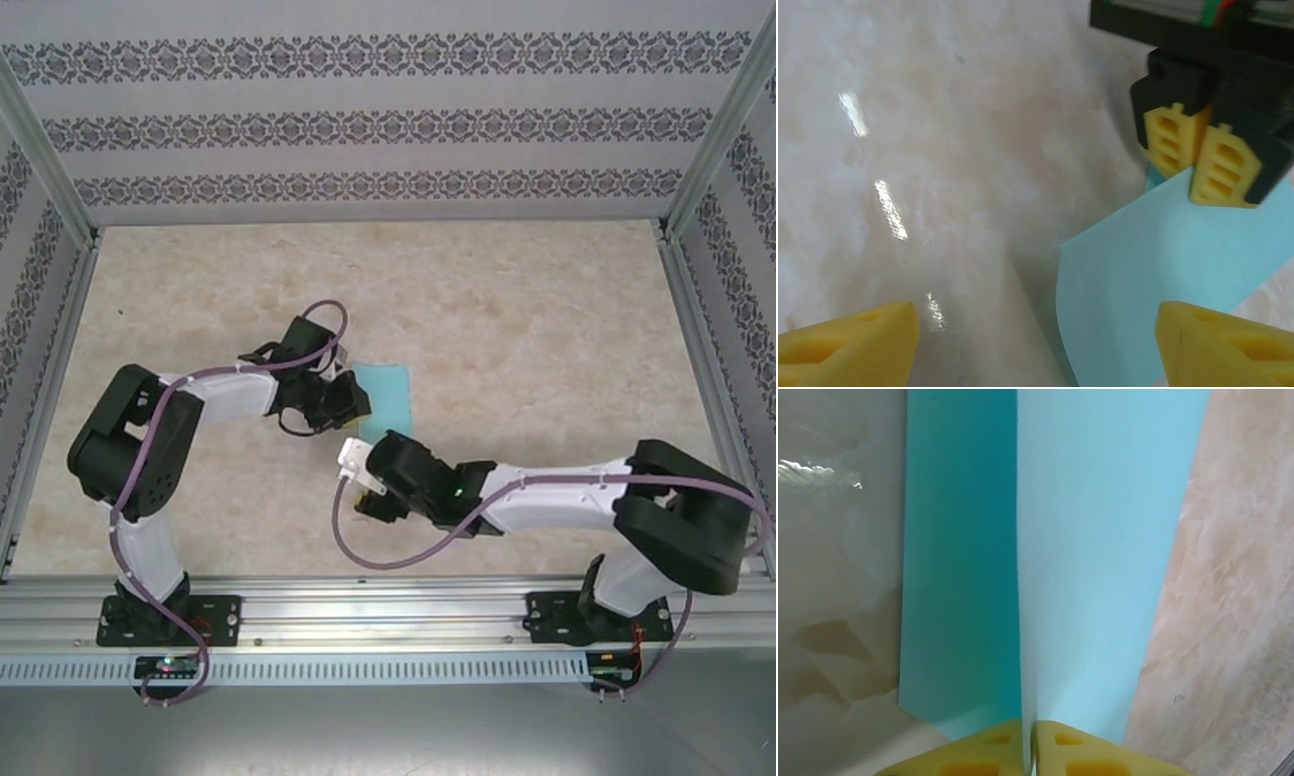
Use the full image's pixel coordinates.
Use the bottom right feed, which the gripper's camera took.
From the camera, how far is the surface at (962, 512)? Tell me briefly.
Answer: Approximately 8.4 cm.
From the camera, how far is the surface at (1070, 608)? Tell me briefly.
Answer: Approximately 11.9 cm.
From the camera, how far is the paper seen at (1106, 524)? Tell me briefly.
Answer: Approximately 11.9 cm.
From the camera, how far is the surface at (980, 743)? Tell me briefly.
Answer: Approximately 7.5 cm.
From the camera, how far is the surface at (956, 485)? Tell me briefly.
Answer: Approximately 8.2 cm.
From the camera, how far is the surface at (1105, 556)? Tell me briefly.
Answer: Approximately 12.3 cm.
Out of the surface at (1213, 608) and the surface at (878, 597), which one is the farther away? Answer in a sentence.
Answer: My answer is the surface at (1213, 608).
